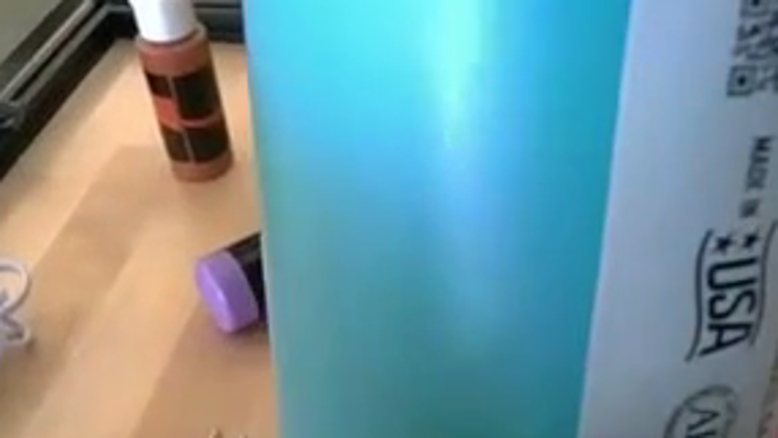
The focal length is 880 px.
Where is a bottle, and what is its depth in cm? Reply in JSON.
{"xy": [172, 47], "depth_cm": 41.0}
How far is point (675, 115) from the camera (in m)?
0.050
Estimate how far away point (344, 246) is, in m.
0.060
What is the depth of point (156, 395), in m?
0.358
